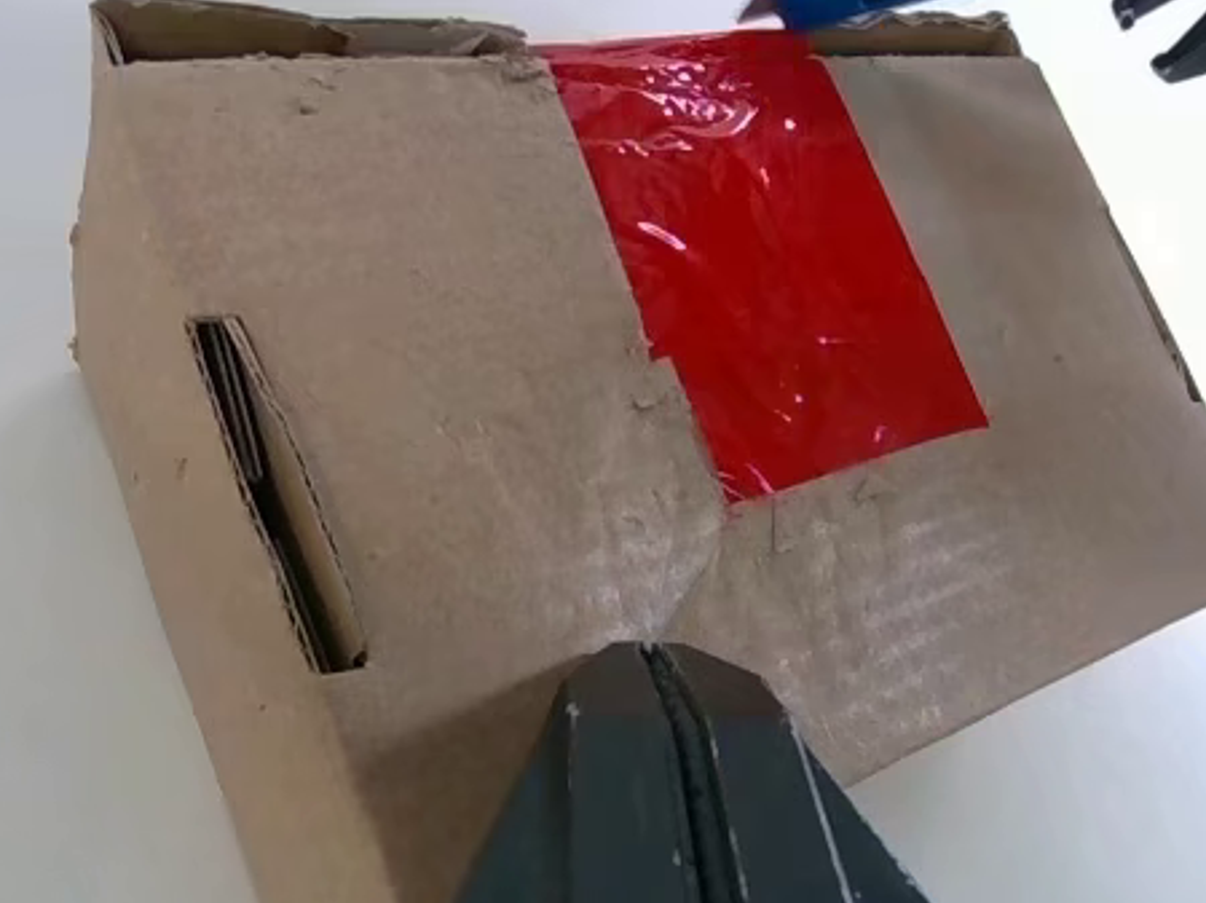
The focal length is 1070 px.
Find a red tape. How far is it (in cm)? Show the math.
Location: (767, 237)
Endpoints: (669, 39), (853, 464)
Size in pixels = sqrt((853 - 669)^2 + (464 - 39)^2) = 463 px
Actual size: about 5.7 cm
Distance = focal length * actual size / size in pixels = 1070 * 5.7 / 463 = 13.2 cm
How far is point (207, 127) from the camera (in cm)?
9.8
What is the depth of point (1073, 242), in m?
0.15
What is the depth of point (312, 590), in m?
0.09
